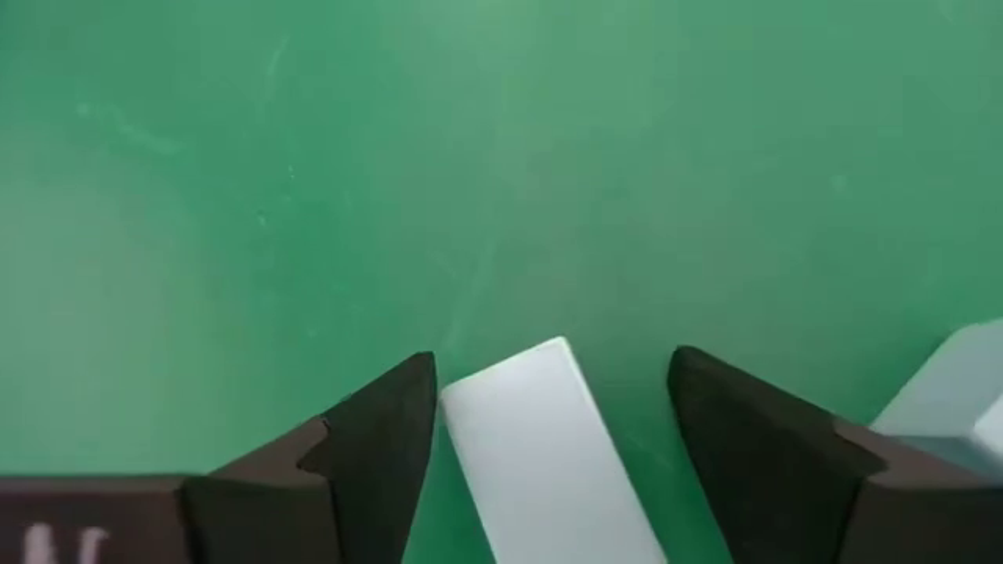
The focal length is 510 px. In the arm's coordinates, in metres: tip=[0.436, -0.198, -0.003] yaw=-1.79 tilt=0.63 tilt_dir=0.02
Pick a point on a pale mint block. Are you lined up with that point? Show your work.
Pale mint block: pixel (539, 461)
Spot straight below the gripper: (552, 371)
Gap right in the picture ~ -0.002 m
Gap up in the picture ~ -0.018 m
Picture right, in the arm's axes = (cos(yaw), sin(yaw)) = (cos(-1.79), sin(-1.79)) = (-0.217, -0.976)
Picture up, in the arm's axes = (-sin(yaw), cos(yaw)) = (0.976, -0.217)
Move = gap right * picture right + gap up * picture up = -0.002 * (-0.217, -0.976) + (-0.018) * (0.976, -0.217) = (-0.017, 0.006) m
Target = tip + move = (0.436, -0.198) + (-0.017, 0.006) = (0.419, -0.192) m
Length of the move = sqrt((-0.017)**2 + 0.006**2) = 0.018 m
Lined up (within 0.02 m)? 0.018 < 0.02, so yes
